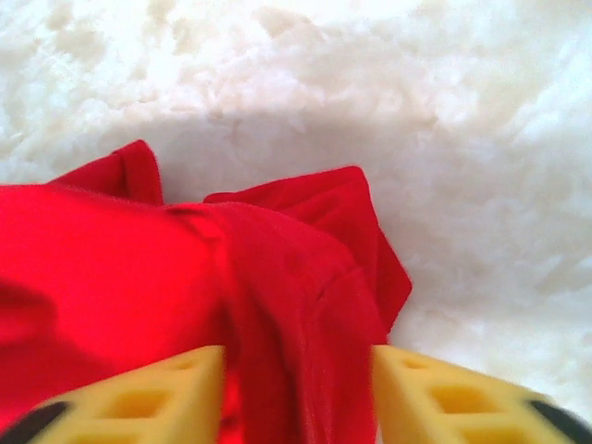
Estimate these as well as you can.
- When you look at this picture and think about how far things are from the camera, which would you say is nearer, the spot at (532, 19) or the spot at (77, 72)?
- The spot at (532, 19).
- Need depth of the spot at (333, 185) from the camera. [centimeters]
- ~21.6 cm.
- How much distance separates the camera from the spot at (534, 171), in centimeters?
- ~20.0 cm.
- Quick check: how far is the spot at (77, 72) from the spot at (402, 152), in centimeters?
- ~31.6 cm.
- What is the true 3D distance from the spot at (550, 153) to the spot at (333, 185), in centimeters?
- ~12.1 cm.
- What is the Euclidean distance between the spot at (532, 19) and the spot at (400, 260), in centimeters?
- ~17.1 cm.
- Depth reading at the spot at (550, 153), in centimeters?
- ~20.0 cm.
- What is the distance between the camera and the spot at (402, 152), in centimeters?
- ~22.7 cm.
